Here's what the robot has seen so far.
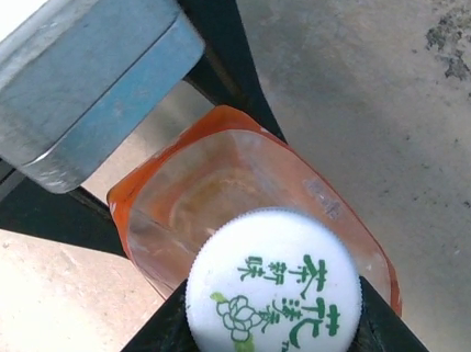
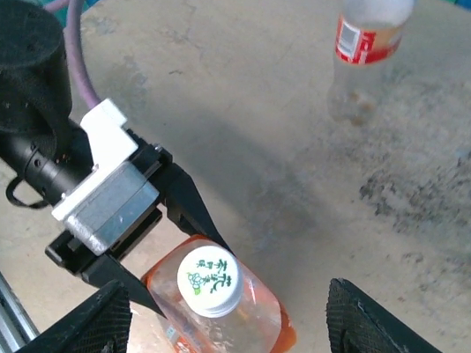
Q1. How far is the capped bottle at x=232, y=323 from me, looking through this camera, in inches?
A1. 7.6

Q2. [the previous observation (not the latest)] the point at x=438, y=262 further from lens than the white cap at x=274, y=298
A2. yes

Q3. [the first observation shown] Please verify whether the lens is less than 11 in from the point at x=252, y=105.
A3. yes

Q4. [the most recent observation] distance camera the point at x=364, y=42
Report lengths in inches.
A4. 12.6

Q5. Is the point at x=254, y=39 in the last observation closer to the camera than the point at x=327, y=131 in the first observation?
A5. no

